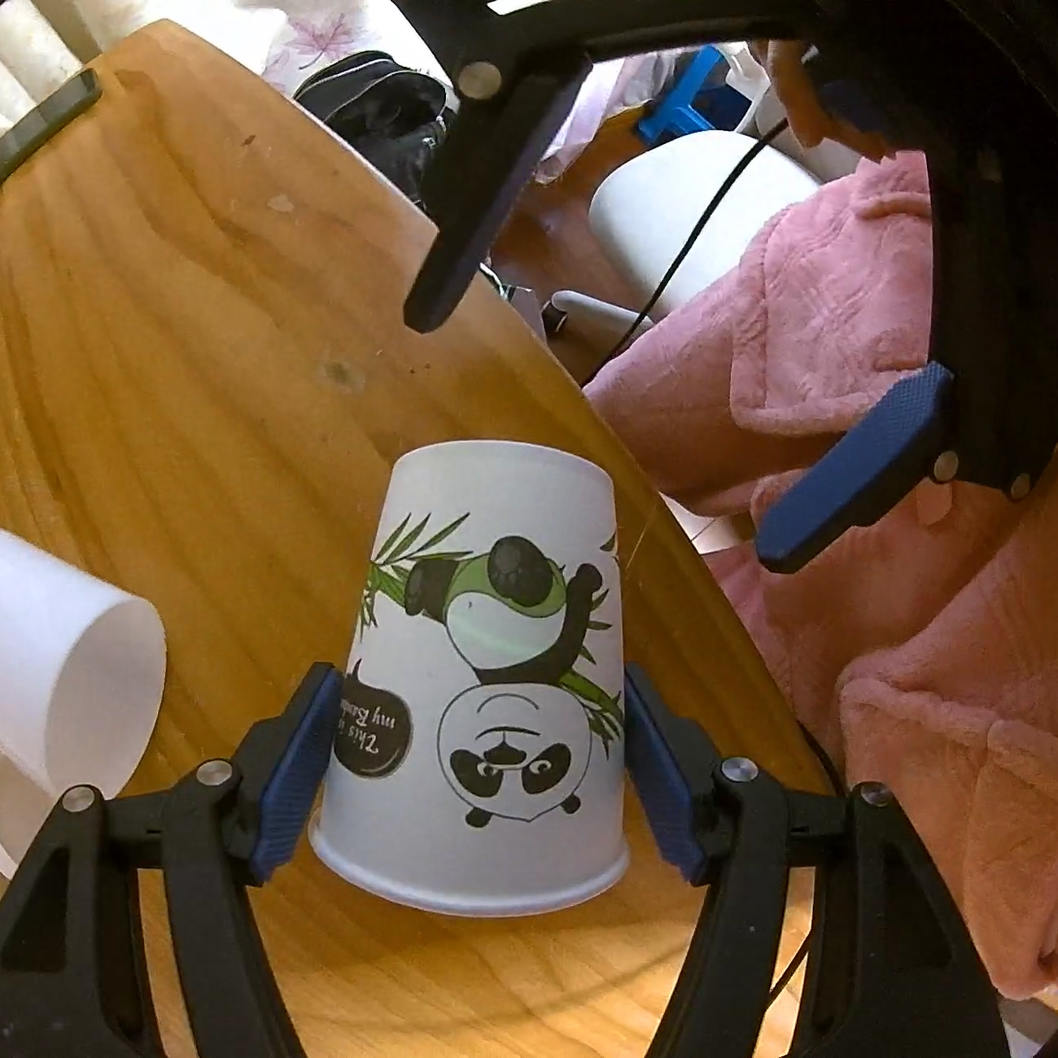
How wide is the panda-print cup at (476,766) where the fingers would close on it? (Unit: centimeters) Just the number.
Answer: 5.4
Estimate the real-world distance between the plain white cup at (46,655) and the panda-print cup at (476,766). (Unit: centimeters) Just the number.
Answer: 10.4
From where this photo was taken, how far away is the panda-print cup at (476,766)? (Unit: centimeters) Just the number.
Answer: 7.8
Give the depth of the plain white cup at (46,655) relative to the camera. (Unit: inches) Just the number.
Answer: 3.4
